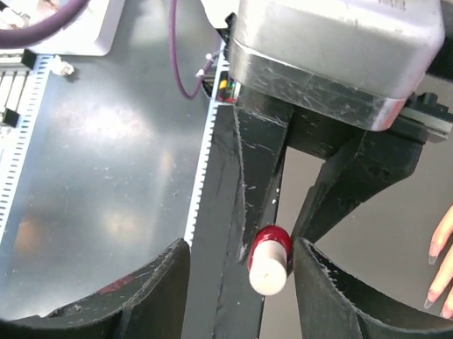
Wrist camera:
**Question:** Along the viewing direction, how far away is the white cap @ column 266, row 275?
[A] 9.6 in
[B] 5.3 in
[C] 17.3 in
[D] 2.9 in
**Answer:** B

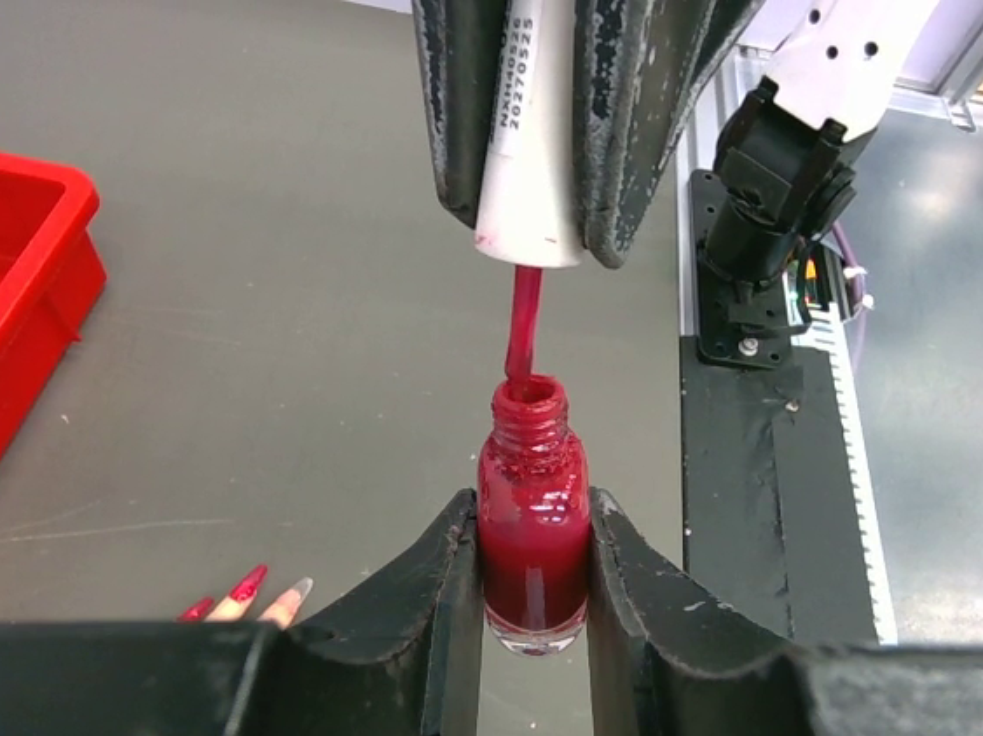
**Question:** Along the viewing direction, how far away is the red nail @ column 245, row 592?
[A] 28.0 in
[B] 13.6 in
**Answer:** B

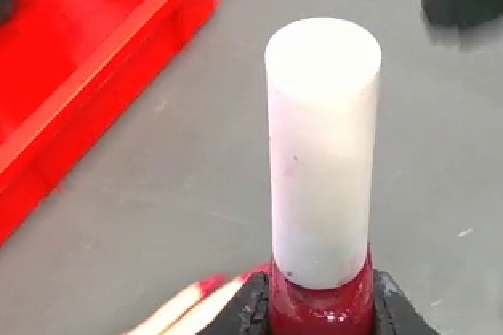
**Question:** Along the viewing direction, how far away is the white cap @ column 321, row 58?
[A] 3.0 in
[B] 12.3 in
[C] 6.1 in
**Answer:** A

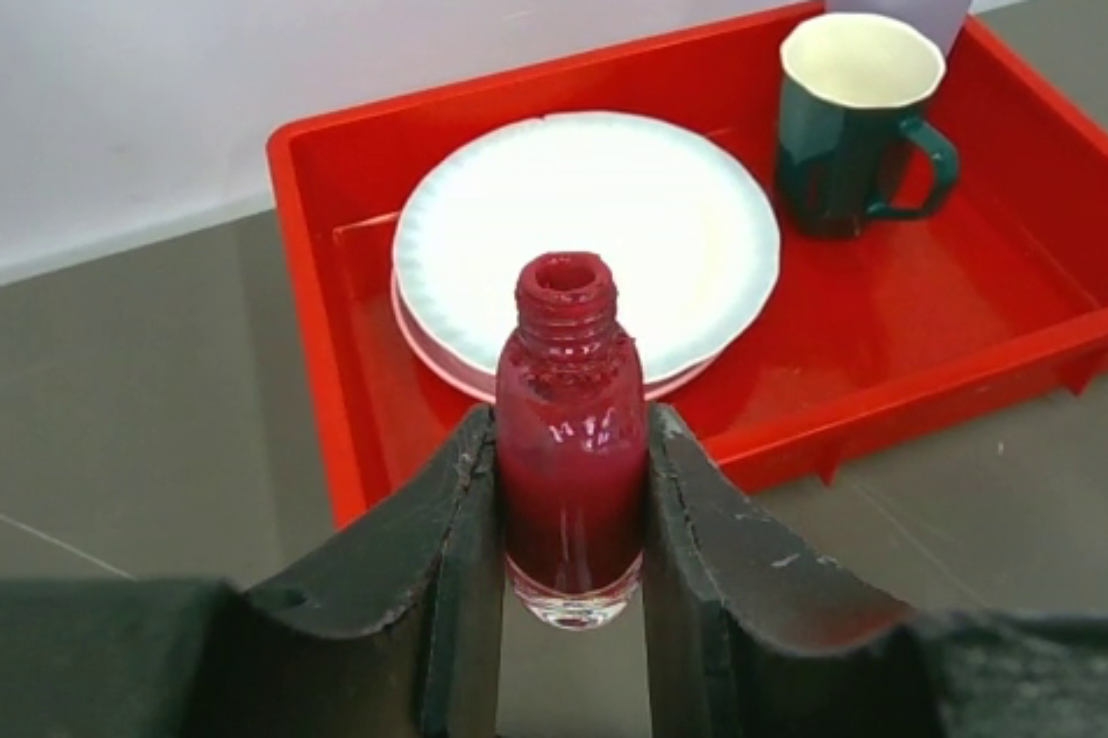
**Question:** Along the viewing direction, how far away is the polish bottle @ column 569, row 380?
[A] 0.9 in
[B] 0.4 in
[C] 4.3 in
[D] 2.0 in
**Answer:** C

